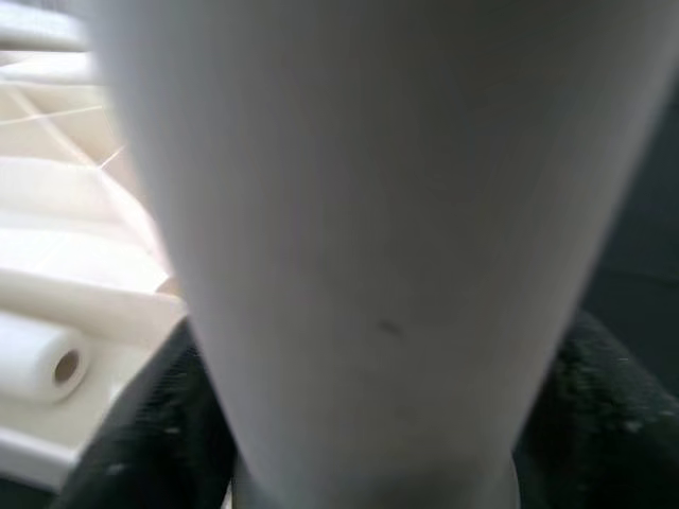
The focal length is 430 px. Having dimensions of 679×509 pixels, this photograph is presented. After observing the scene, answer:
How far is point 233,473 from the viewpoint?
66 millimetres

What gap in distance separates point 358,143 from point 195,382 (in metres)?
0.04

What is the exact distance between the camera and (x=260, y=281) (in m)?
0.05

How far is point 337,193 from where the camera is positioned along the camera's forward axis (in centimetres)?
4.6

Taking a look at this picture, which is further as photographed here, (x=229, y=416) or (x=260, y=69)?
(x=229, y=416)

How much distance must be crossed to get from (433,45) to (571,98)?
0.052 feet

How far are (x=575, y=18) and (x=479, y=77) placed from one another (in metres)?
0.01

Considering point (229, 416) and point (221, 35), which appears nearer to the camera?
point (221, 35)

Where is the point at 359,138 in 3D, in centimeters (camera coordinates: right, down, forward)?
(0.2, -1.1, 4.3)

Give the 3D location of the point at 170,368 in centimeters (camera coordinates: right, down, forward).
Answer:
(-2.5, 1.8, 6.3)

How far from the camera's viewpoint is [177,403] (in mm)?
60

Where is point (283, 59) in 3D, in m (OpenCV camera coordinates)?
(-0.006, -0.018, 0.041)

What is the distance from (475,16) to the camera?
3.9 centimetres

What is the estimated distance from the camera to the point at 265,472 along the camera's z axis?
0.06m

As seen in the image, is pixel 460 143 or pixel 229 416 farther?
pixel 229 416

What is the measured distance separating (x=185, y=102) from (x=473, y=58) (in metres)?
0.03

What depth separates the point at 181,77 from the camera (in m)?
0.05

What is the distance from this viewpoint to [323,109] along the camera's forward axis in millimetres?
43

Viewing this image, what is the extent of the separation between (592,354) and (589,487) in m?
0.02

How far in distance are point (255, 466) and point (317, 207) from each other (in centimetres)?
4.1

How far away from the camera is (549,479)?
2.49 inches
